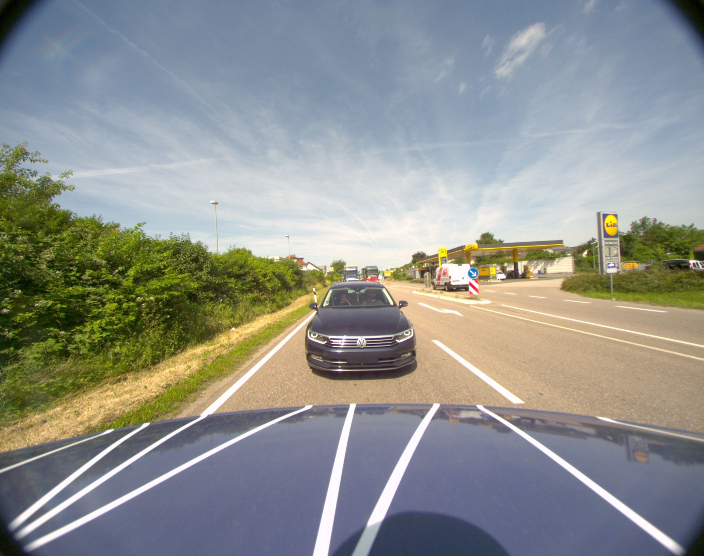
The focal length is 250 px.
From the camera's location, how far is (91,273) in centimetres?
624

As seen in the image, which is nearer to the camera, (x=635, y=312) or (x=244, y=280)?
(x=635, y=312)

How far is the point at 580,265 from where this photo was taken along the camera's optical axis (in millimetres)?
49687

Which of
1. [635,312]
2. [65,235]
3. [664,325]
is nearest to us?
[65,235]

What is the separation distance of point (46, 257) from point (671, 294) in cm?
2444

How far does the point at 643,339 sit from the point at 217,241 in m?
25.9

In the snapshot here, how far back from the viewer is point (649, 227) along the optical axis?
183 feet

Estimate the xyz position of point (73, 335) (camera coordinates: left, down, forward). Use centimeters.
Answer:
(613, 121, 542)

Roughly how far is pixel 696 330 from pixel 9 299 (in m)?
16.1

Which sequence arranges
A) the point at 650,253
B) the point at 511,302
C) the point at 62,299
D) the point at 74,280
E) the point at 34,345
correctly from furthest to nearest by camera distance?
the point at 650,253 > the point at 511,302 > the point at 74,280 > the point at 62,299 > the point at 34,345

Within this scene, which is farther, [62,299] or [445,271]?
[445,271]

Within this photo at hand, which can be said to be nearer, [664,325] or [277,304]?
[664,325]

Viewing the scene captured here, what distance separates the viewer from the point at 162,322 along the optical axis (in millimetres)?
6928

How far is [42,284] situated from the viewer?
5531 mm

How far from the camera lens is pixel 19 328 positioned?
4.76 m

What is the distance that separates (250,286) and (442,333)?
1159 cm

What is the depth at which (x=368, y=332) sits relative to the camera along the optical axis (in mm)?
3807

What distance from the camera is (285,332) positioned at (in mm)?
7909

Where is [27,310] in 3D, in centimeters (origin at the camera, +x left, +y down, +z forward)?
(670, 61, 508)

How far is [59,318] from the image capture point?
17.6 feet

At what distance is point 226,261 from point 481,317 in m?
13.1

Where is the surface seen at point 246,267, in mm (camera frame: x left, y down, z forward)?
(6694, -850, 15511)

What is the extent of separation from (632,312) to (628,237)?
63266 mm
